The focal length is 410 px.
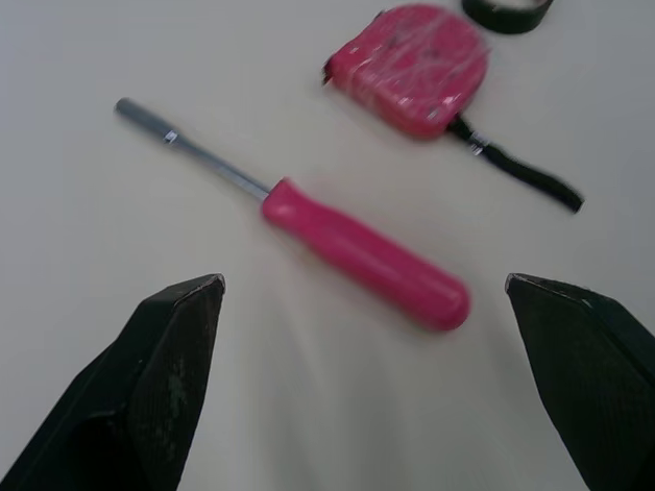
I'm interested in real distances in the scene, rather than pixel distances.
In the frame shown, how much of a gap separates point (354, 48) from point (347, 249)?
99mm

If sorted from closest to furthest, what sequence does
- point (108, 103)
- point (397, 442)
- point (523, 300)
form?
point (523, 300)
point (397, 442)
point (108, 103)

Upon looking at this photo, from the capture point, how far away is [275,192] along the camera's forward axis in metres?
0.163

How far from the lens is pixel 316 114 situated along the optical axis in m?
0.188

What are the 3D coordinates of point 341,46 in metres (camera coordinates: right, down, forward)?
(0.007, -0.098, 0.200)

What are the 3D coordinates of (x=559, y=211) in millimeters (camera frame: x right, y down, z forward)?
(97, -14, 170)

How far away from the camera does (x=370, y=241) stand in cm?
15.0

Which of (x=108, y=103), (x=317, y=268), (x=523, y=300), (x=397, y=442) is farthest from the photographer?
(x=108, y=103)

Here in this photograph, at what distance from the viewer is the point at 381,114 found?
184mm

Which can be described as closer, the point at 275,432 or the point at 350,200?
the point at 275,432

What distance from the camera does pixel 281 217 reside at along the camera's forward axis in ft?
0.525

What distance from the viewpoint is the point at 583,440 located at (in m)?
0.071

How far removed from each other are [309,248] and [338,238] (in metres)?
0.019

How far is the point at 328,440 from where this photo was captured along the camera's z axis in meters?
0.142

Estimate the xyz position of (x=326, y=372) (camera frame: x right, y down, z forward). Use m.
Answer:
(0.000, 0.047, 0.150)

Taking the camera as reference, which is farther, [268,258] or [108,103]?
[108,103]

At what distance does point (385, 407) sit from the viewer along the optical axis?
145 mm

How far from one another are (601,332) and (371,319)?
95 mm

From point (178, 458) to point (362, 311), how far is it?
0.318 ft

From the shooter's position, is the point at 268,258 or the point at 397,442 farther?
the point at 268,258

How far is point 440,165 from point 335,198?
49 millimetres

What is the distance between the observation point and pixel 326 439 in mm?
142

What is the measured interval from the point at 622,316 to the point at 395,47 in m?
0.149
